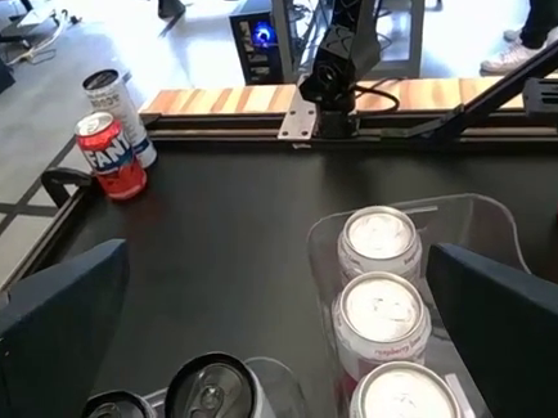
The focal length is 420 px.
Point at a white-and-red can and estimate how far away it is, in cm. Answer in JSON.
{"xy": [382, 322], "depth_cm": 27.9}
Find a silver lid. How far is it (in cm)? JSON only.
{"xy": [379, 229], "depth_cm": 34.0}
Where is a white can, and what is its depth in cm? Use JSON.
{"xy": [104, 88], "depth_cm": 58.9}
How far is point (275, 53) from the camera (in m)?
2.073
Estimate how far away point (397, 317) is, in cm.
27.8
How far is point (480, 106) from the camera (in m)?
0.536
